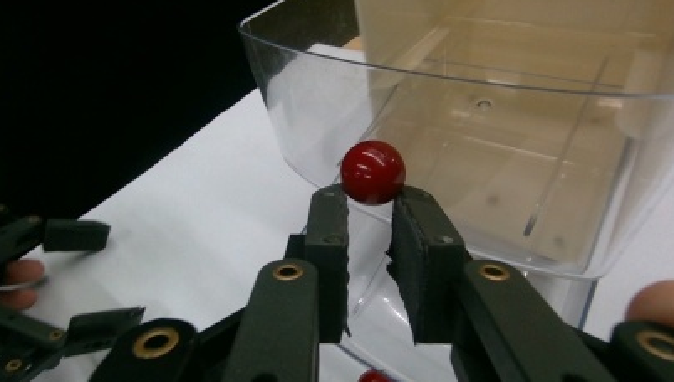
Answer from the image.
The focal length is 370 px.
Prompt: Please give distance of the spot at pixel <15, 250> from the spot at pixel <148, 250>. I need it in mm. A rough figure will do.
Response: 80

Prompt: Am I right that the spot at pixel <109, 297> is closer to the camera than the spot at pixel <528, 366>, or not? (yes/no)
Response: No.

Prompt: Estimate the distance from the camera to the spot at pixel <352, 315>. I need it in mm. A rough figure will do.
Response: 215

